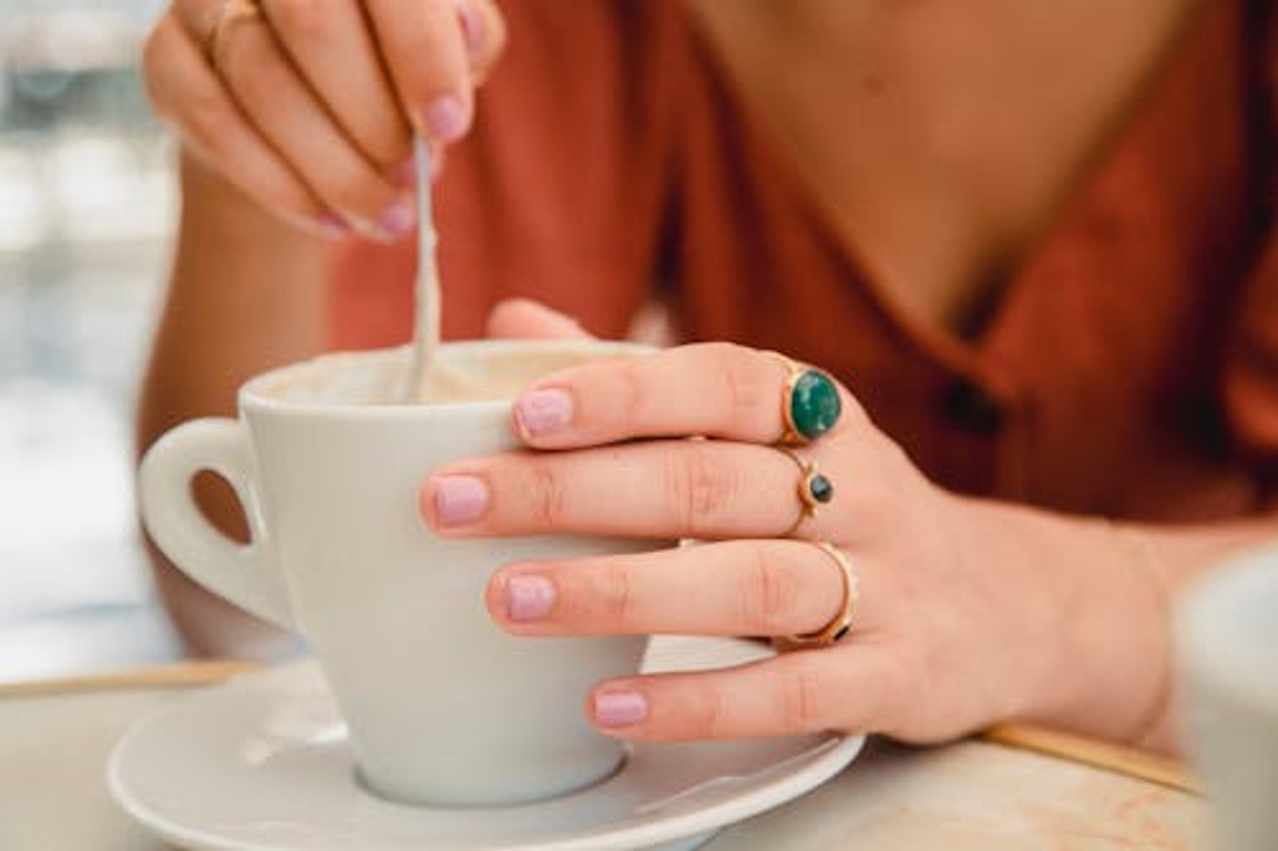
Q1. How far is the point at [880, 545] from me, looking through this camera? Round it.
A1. 56 centimetres.

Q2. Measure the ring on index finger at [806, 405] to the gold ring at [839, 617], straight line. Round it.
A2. 5 centimetres.

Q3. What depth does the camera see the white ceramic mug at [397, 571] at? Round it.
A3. 53 centimetres.

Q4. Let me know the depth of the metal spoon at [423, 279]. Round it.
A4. 58 centimetres.

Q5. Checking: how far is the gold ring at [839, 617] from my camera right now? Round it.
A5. 55 centimetres.

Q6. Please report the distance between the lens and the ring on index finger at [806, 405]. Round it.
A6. 54 centimetres.

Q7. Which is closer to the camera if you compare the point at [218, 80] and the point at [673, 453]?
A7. The point at [673, 453].

